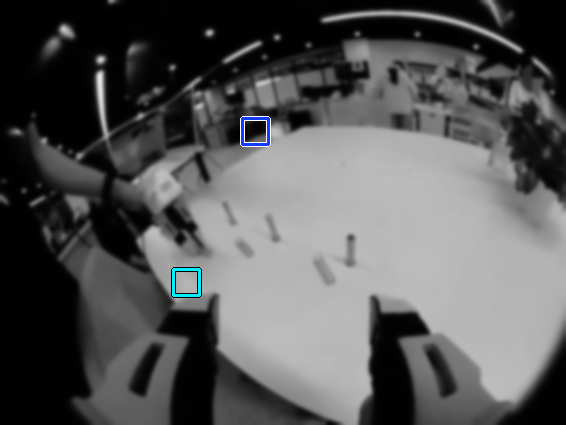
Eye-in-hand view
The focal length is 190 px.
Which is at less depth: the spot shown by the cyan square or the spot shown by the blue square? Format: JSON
{"estimate": "spot shown by the cyan square"}
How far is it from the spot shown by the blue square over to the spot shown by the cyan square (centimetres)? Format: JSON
{"estimate_cm": 538.5}
